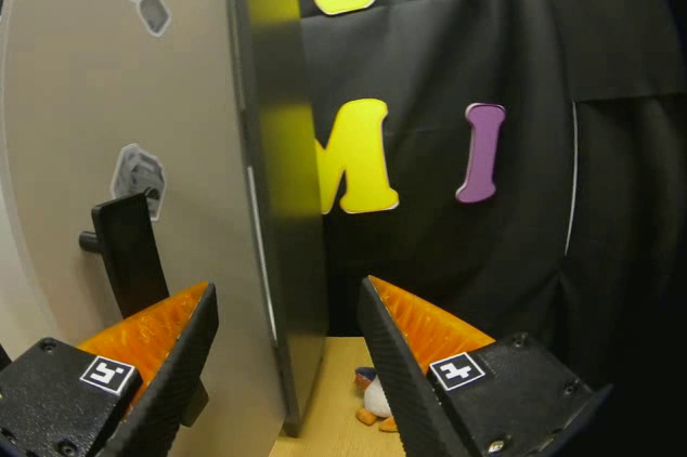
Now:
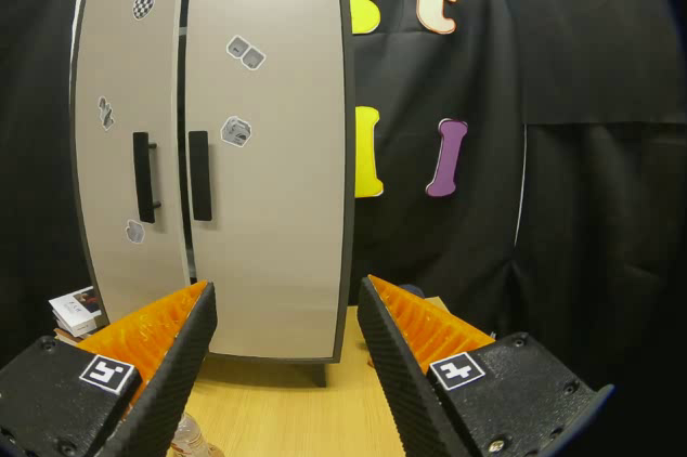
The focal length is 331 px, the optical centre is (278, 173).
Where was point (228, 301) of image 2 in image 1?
hidden
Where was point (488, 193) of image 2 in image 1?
[534, 193]
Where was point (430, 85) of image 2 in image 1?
[450, 62]
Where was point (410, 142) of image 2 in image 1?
[430, 138]
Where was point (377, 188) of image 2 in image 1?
[391, 200]
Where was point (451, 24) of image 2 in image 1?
out of view
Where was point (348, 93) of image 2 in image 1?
[240, 98]
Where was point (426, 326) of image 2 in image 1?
on the gripper
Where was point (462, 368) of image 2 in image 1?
on the gripper
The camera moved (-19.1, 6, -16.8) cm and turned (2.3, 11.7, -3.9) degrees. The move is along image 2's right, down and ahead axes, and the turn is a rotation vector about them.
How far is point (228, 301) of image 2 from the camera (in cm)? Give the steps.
In image 1: hidden, so can't triangulate
Depth by eye ≈ 50.0 cm
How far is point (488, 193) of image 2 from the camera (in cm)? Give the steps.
In image 1: (534, 193)
Lens distortion: too large to triangulate
Depth by eye ≈ 96.3 cm
